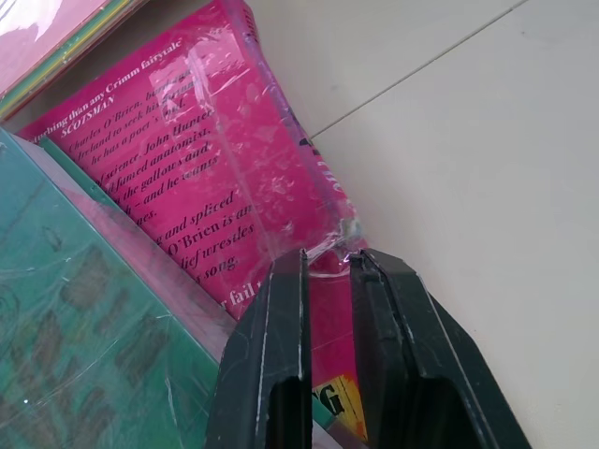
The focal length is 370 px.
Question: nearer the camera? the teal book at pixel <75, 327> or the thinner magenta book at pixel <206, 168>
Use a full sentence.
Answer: The nearer to the camera, of the teal book at pixel <75, 327> and the thinner magenta book at pixel <206, 168>, is the teal book.

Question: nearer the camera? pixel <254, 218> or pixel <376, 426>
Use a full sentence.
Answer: The nearer to the camera, of pixel <254, 218> and pixel <376, 426>, is pixel <376, 426>.

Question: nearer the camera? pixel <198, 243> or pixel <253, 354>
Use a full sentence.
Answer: The nearer to the camera, of pixel <198, 243> and pixel <253, 354>, is pixel <253, 354>.

